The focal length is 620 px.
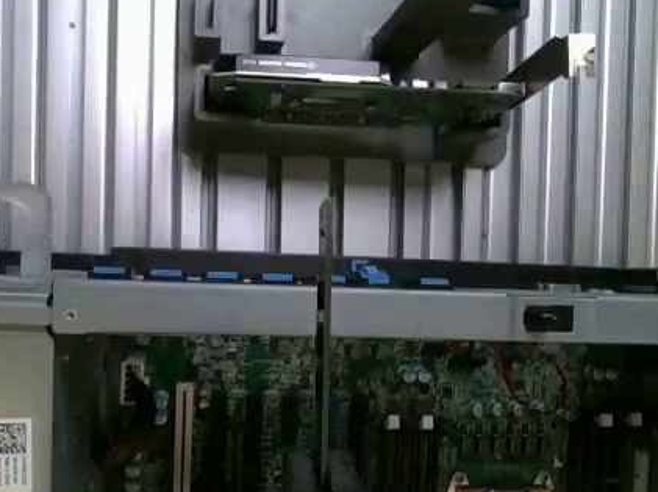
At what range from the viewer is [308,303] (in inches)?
8.22

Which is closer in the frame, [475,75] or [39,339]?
[39,339]

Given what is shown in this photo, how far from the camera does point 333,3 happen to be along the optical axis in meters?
0.386

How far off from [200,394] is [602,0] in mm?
371

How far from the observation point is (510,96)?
32.7 cm

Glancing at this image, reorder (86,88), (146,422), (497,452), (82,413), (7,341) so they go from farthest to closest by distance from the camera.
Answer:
1. (497,452)
2. (86,88)
3. (146,422)
4. (82,413)
5. (7,341)

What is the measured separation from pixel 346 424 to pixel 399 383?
0.133ft

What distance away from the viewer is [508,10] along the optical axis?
0.374m

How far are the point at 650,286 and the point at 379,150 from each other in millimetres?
180

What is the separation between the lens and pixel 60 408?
0.204 m

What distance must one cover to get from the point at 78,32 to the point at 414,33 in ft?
0.635

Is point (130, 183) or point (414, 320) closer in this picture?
point (414, 320)

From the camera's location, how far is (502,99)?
32.9 centimetres

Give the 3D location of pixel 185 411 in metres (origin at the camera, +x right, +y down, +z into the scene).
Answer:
(-0.081, 0.093, 0.335)

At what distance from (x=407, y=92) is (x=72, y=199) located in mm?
198

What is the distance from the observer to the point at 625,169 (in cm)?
44.0

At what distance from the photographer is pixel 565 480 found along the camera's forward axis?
396mm

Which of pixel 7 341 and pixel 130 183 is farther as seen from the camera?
pixel 130 183

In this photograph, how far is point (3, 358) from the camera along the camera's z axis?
189 millimetres

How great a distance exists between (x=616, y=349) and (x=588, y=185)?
11.0 cm

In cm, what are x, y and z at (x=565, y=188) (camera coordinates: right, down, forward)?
(15.6, -3.8, 43.0)

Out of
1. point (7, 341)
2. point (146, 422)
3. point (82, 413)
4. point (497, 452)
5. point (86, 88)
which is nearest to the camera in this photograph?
point (7, 341)

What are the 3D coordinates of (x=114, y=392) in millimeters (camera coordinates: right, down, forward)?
(-119, 81, 327)
